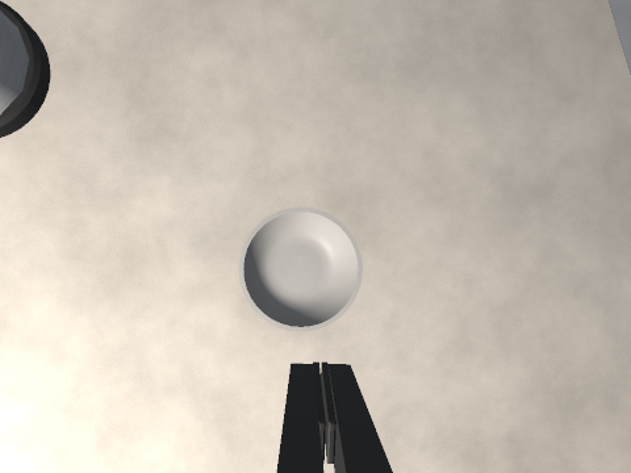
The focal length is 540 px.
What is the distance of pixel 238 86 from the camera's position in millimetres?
364

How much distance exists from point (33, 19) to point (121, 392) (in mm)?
252

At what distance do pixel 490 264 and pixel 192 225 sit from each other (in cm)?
20.8

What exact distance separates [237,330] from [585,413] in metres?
0.252

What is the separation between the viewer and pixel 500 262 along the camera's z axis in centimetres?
38.3

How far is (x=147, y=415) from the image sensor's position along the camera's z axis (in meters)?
0.348

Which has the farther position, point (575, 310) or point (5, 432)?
point (575, 310)

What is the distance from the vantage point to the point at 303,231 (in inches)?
14.16

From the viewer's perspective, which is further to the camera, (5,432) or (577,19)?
(577,19)

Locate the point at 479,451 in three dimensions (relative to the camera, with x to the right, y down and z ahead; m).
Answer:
(0.113, 0.149, 0.376)

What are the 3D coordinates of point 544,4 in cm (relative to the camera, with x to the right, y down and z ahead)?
(16.5, -16.8, 39.5)

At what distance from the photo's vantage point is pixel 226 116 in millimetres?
362

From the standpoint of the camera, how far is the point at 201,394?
0.353 m

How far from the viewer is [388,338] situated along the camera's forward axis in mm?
371

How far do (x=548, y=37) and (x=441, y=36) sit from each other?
80 millimetres

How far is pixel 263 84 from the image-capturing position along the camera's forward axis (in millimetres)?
366
